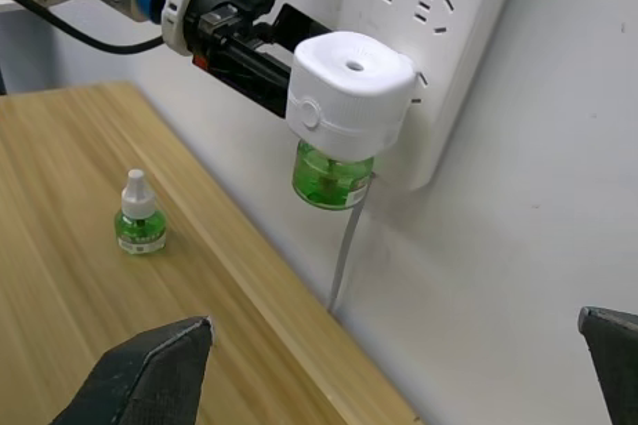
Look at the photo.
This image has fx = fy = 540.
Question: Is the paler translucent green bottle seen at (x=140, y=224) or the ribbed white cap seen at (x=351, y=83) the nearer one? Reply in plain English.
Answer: Between the paler translucent green bottle seen at (x=140, y=224) and the ribbed white cap seen at (x=351, y=83), the one that comes first in depth is the ribbed white cap.

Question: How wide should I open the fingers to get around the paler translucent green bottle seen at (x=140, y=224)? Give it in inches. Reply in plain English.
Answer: A grasp on the paler translucent green bottle seen at (x=140, y=224) requires a jaw opening of about 1.5 in.

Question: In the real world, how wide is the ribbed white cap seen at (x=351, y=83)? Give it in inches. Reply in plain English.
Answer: The real width of the ribbed white cap seen at (x=351, y=83) is roughly 2.4 in.

